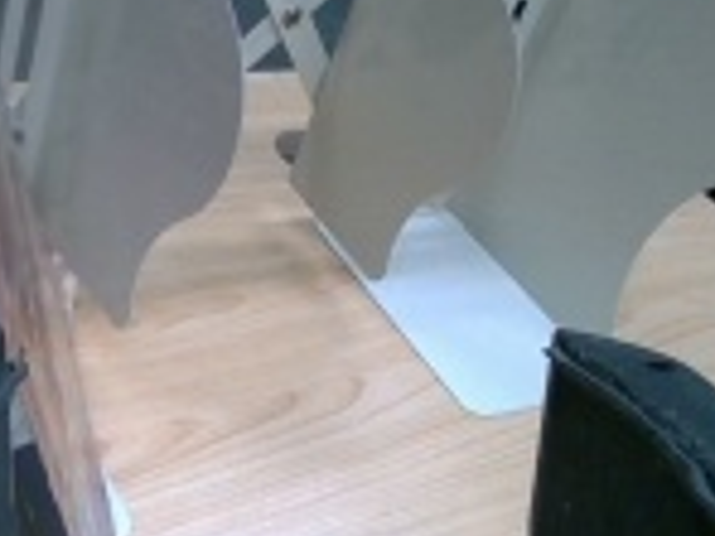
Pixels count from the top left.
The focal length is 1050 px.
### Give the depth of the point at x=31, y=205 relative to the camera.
14.7 in.

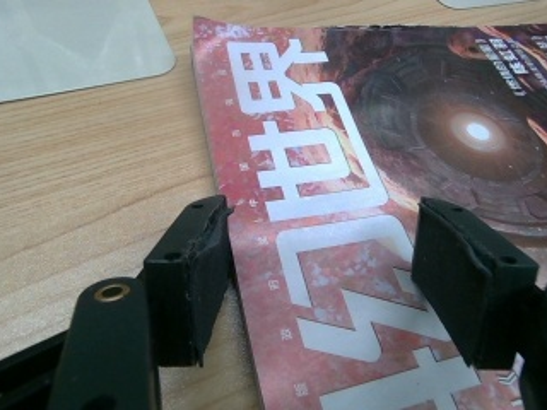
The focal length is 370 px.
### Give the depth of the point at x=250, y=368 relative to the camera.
3.6 in.

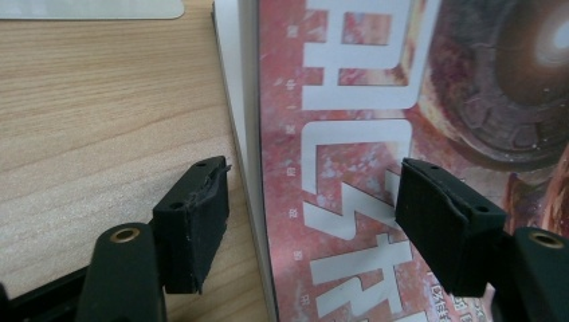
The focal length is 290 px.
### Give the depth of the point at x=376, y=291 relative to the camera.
4.1 in.

